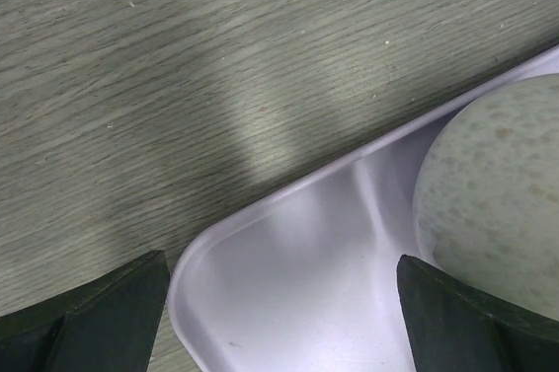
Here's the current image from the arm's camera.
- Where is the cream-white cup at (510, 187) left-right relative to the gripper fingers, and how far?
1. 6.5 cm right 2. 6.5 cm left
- 1
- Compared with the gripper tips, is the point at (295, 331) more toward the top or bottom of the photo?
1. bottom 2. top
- 1
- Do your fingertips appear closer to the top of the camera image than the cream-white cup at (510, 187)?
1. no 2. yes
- 1
